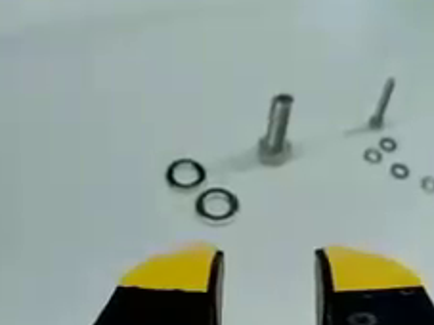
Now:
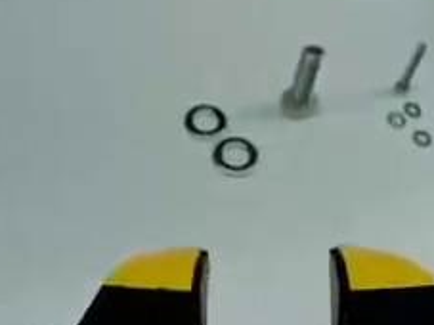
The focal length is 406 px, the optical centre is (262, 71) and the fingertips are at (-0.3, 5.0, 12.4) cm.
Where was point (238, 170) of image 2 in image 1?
[220, 219]
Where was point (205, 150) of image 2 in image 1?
[187, 202]
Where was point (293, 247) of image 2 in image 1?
[278, 288]
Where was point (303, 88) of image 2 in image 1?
[276, 135]
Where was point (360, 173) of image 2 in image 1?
[339, 210]
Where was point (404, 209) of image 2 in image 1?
[386, 241]
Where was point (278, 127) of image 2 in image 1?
[256, 174]
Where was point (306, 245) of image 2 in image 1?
[290, 283]
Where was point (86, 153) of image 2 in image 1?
[73, 212]
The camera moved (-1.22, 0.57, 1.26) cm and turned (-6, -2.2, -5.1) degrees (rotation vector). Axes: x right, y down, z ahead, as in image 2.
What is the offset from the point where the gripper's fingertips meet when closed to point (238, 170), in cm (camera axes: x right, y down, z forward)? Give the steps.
Match in image 1: (220, 219)
Lens distortion: too large to triangulate
Depth by eye: about 30.7 cm
Right of the camera = (x - centre x) * depth / focal length = (238 - 262) * 30.7 / 406 = -1.8 cm
Down from the camera = (y - centre y) * depth / focal length = (170 - 71) * 30.7 / 406 = 7.5 cm
Offset = (right, down, depth) - fingertips = (-1.8, 7.5, 30.7) - (-0.3, 5.0, 12.4) = (-1.5, 2.5, 18.3) cm
Would the fingertips close on that exact spot? no
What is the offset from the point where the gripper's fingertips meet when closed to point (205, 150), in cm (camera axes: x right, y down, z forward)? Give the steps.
Match in image 1: (187, 202)
Lens distortion: small
Without the rotation = (187, 202) rotated by (6, 2.2, 5.1) degrees = (196, 150)
Shift in x = 196 - 205 = -9 px, too small to triangulate
Depth by eye: about 31.6 cm
Right of the camera: about -4.6 cm
Down from the camera: about 6.2 cm
Offset = (right, down, depth) - fingertips = (-4.6, 6.2, 31.6) - (-0.3, 5.0, 12.4) = (-4.3, 1.2, 19.2) cm
Would the fingertips close on that exact spot? no
